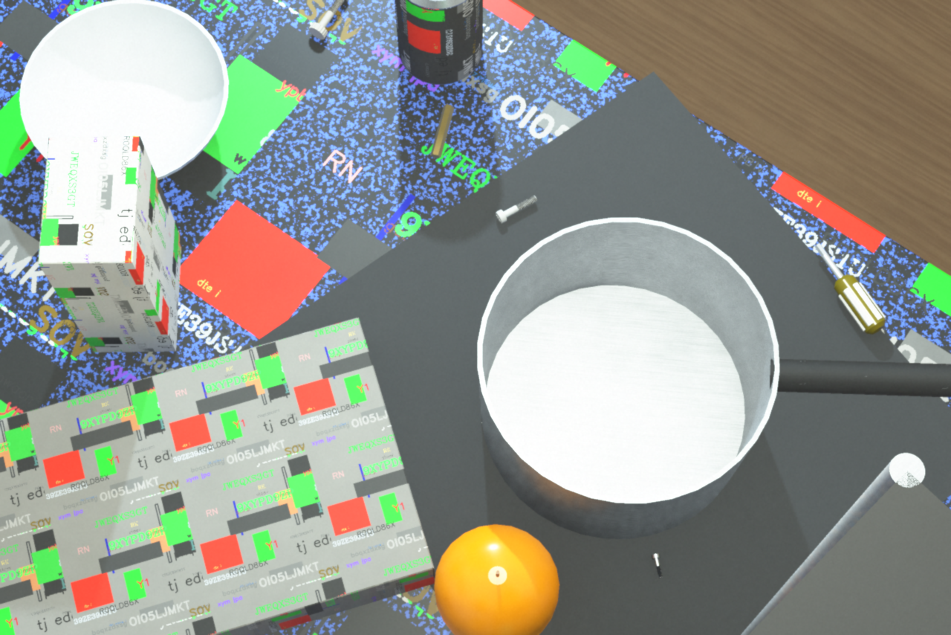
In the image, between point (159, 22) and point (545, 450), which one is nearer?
point (545, 450)

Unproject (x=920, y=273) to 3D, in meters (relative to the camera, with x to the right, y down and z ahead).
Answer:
(0.333, -0.033, 1.267)

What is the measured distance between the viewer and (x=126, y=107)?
1.309 meters

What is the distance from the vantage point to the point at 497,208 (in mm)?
1283

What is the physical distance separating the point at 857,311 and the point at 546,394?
236 mm

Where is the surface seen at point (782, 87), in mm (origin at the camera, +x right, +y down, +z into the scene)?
(386, -289, 2124)

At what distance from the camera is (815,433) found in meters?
1.222

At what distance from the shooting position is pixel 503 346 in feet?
4.067

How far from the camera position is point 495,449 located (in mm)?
1170

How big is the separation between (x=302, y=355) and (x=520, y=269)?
167 mm

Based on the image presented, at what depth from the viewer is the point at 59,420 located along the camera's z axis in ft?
3.842

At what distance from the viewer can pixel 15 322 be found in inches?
49.27

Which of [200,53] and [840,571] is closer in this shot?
[840,571]

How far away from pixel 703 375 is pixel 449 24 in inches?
12.42

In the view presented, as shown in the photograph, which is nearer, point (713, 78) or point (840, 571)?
point (840, 571)

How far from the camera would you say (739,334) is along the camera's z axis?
119.9 cm

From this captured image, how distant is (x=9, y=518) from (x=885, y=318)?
643 mm
